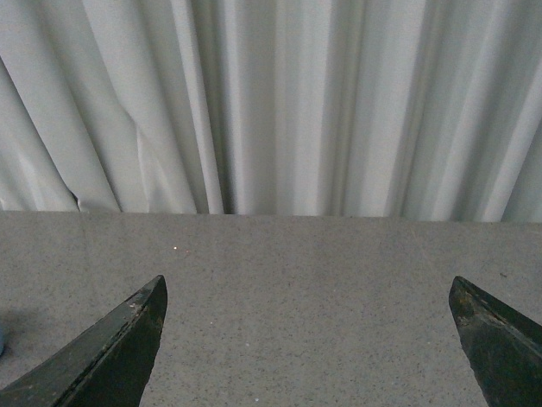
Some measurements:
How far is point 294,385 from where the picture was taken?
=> Around 371mm
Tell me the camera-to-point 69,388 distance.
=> Around 60mm
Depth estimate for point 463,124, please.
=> Around 582mm
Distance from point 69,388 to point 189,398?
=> Around 351mm
